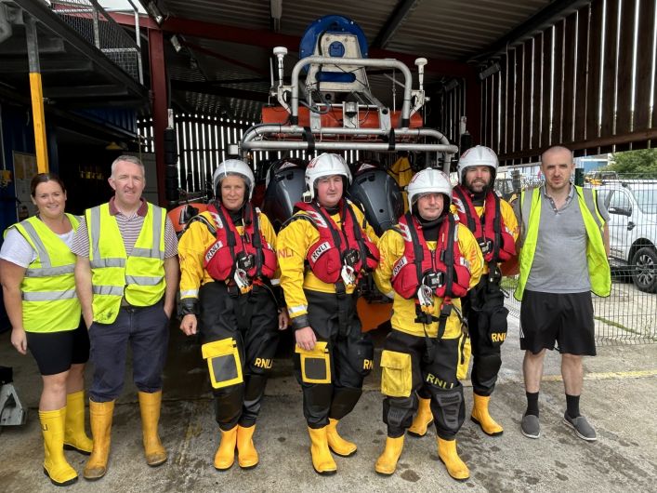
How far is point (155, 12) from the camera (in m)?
5.46
